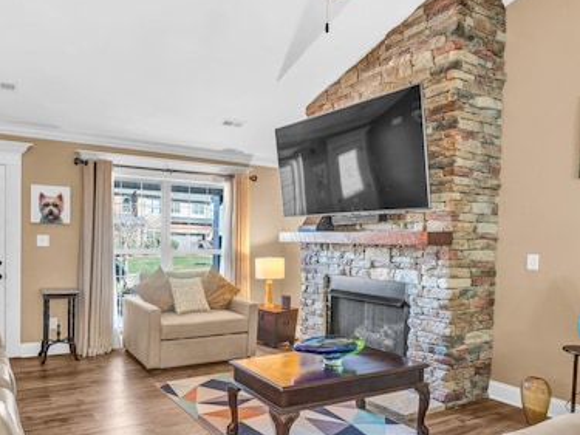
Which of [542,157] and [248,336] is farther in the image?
[248,336]

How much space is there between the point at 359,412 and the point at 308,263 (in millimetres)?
1804

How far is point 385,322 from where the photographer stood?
13.4 ft

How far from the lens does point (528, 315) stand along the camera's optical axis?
145 inches

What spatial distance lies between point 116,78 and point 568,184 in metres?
3.54

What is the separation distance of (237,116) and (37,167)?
215cm

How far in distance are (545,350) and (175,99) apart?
11.9 ft

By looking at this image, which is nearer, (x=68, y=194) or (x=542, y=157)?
(x=542, y=157)

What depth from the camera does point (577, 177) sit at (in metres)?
3.51

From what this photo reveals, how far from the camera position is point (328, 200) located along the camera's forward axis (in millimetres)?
4285

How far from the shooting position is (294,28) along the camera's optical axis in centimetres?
372

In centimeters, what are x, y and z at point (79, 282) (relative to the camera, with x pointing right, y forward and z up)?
(-226, 441, -70)

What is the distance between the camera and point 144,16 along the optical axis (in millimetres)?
3119

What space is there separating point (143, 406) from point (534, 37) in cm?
403

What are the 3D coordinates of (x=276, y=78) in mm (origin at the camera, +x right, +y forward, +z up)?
(-163, 4252, 1276)

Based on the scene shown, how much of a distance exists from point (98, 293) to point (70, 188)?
117 cm

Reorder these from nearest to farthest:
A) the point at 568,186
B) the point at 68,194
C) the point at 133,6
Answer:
the point at 133,6 → the point at 568,186 → the point at 68,194

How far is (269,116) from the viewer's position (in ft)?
16.1

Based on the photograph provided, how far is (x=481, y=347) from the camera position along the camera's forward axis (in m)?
3.79

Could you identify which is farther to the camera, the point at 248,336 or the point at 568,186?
the point at 248,336

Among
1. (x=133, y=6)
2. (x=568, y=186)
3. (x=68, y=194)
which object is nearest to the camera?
(x=133, y=6)

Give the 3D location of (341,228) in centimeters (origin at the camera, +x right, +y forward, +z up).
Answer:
(45, 439, -12)

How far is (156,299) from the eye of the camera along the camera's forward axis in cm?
436
